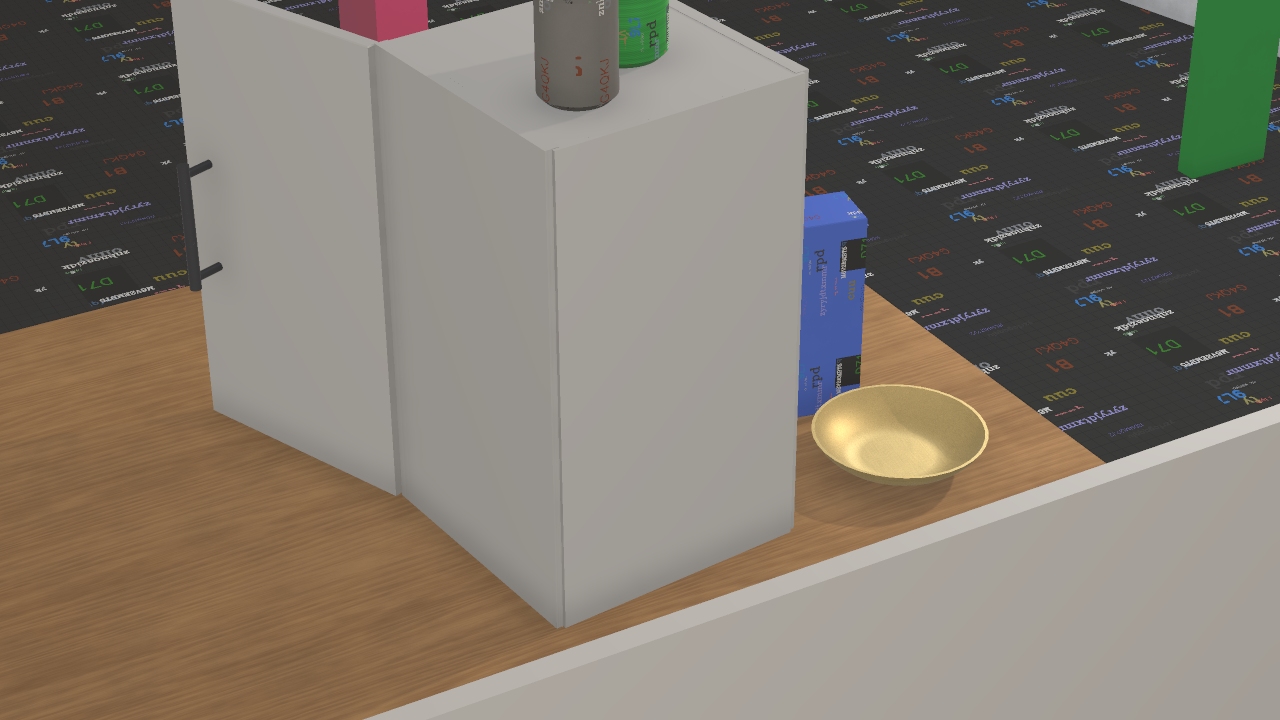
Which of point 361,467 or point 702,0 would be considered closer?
point 361,467

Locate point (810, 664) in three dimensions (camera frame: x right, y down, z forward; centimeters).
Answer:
(11.8, 21.1, 174.4)

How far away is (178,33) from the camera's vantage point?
2.156 metres

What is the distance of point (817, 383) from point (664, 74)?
466 mm

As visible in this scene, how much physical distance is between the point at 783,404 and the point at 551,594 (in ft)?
0.828

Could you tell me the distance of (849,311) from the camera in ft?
7.550

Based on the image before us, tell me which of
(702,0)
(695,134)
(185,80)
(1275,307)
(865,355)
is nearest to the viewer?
(695,134)

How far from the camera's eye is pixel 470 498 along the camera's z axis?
83.53 inches

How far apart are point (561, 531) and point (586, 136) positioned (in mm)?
340

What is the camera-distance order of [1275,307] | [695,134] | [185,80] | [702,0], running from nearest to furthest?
[695,134] < [185,80] < [1275,307] < [702,0]

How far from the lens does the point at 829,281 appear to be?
2278mm

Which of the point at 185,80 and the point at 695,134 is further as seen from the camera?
the point at 185,80

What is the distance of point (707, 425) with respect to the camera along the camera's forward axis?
2.063 metres

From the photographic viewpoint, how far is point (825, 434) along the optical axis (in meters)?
2.283

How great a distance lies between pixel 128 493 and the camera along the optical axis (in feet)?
7.340

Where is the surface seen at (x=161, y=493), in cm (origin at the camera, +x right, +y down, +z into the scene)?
(-42.5, 11.9, 223.7)

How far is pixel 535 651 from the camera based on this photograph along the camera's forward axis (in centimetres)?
203.6

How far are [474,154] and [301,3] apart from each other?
3.481 metres

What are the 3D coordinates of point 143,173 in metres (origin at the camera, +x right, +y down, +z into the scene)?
(-0.911, -0.342, 4.618)

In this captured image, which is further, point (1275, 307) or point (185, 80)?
point (1275, 307)

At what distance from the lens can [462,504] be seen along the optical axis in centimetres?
213.8

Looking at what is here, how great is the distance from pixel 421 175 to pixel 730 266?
258 mm

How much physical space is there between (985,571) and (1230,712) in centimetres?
34.9
